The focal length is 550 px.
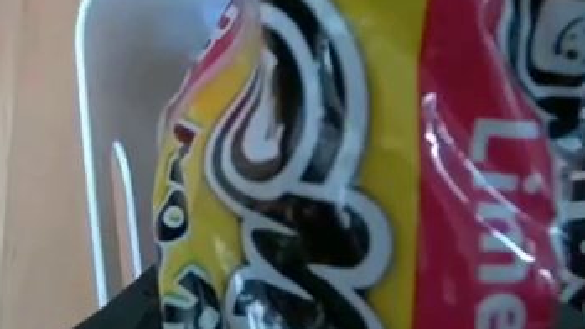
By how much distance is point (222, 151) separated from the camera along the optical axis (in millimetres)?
66

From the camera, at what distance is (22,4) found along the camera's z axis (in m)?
0.18

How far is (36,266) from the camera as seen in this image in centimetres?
16.8

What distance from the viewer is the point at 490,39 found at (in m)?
0.06

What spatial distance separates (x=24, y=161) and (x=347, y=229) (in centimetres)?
14.9

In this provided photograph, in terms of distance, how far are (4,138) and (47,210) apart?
29mm

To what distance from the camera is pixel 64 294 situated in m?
0.17

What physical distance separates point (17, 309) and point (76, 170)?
1.88 inches

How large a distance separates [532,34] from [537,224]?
0.02m

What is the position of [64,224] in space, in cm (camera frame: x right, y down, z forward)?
(-7.5, 2.0, 17.2)

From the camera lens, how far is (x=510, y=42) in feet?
0.20

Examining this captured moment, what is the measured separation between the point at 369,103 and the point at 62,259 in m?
0.14

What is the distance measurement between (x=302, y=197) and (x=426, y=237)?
13 mm

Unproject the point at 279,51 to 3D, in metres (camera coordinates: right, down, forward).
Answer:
(-0.002, -0.013, 0.062)

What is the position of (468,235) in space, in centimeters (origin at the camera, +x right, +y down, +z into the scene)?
(1.7, 0.7, 5.6)

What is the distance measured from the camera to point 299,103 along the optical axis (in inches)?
2.38

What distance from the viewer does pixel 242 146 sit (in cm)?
6.5

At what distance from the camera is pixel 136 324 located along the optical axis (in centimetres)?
6.2
